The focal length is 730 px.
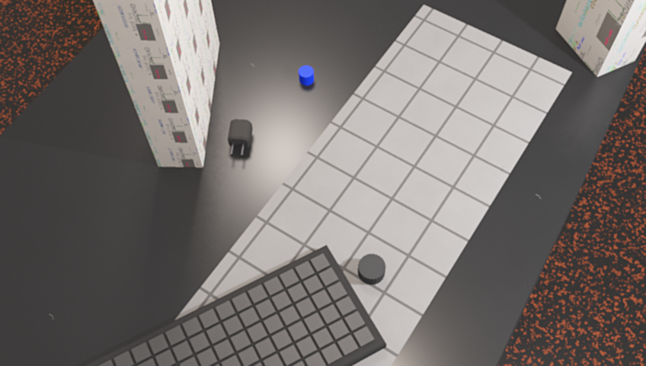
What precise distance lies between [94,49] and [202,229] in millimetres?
317

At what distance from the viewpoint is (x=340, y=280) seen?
79.0 centimetres

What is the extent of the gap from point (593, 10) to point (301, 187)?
42.2cm

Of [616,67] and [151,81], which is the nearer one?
[151,81]

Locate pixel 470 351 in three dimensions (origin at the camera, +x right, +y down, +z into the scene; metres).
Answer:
(0.154, 0.176, 0.764)

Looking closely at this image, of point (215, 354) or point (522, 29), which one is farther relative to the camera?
point (522, 29)

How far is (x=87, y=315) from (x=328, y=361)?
0.876 ft

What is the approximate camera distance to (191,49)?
80.3 cm

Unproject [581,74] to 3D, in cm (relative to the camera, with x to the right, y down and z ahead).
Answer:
(33.6, -14.1, 94.8)

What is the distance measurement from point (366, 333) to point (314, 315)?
57 millimetres

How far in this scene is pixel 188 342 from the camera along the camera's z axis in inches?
29.80

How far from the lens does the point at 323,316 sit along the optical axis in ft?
2.515

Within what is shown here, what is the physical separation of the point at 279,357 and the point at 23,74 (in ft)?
5.223

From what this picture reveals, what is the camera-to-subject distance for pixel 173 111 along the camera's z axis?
30.88 inches

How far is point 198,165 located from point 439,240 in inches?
11.78

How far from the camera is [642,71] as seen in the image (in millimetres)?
2018

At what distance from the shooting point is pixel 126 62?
0.715 m

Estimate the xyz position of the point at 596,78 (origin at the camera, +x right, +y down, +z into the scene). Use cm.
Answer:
(35.4, -13.6, 94.4)

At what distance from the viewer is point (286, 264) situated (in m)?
0.802

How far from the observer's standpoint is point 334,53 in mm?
970
